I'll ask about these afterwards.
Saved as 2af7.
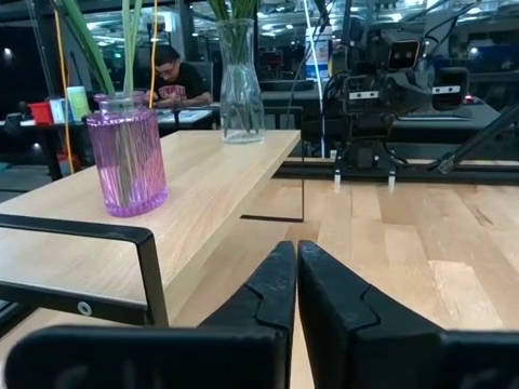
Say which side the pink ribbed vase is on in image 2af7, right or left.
left
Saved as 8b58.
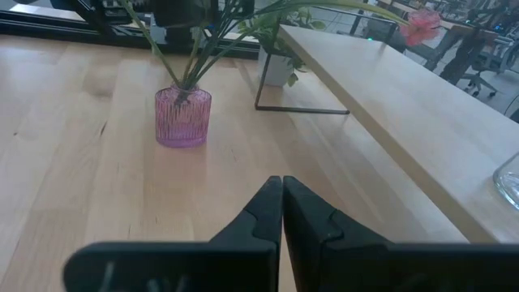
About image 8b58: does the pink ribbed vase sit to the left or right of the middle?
left
